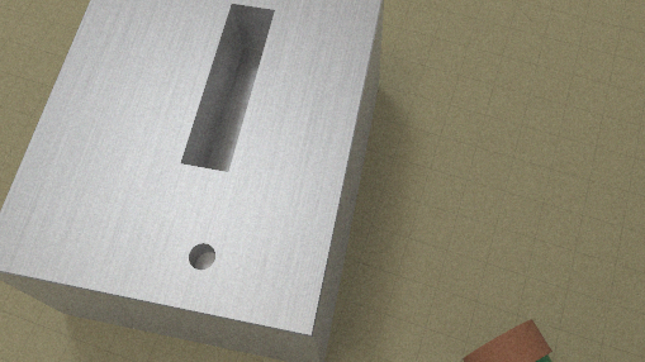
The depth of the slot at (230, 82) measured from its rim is 3.3 cm.
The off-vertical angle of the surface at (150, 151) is 90°.
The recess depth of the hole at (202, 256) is 1.1 cm.
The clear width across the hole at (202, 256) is 0.9 cm.
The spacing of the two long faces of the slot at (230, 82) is 1.8 cm.
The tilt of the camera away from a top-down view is 21°.
